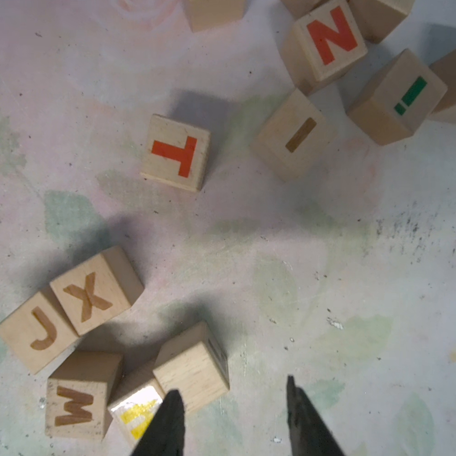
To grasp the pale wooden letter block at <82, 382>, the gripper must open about 31 mm.
